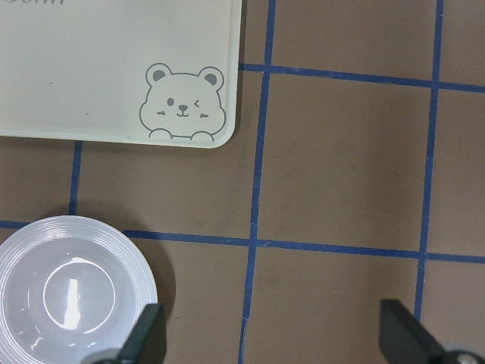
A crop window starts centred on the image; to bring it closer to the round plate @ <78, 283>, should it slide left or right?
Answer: left
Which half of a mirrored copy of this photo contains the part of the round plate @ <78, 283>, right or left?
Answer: right
